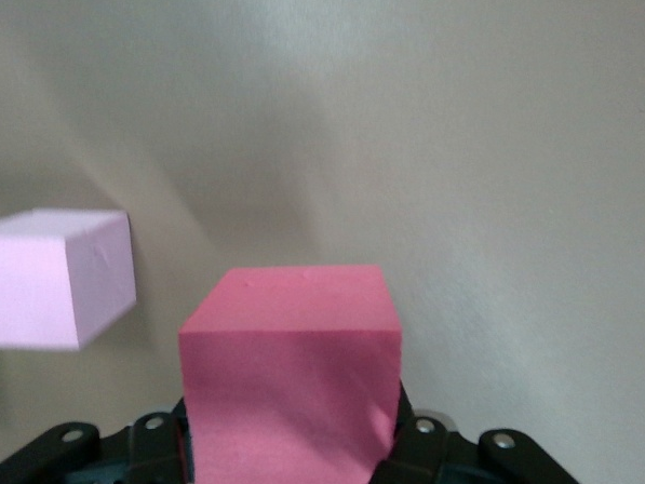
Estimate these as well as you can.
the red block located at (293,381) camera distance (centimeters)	11.2
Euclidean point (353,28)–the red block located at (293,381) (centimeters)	20.3
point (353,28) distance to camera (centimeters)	23.6
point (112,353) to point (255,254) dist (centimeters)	12.8
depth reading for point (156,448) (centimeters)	10.1
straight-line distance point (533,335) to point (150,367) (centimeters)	26.4
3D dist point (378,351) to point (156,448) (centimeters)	5.9
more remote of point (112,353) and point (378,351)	point (112,353)
